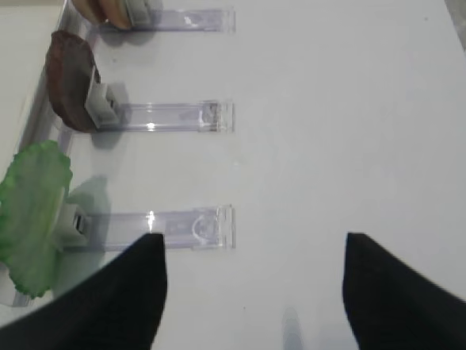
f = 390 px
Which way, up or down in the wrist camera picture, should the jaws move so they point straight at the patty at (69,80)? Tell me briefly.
In the picture, up.
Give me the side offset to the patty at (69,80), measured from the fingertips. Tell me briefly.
15.8 cm left to line up with the patty at (69,80).
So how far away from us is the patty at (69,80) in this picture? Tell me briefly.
Around 33.5 cm.
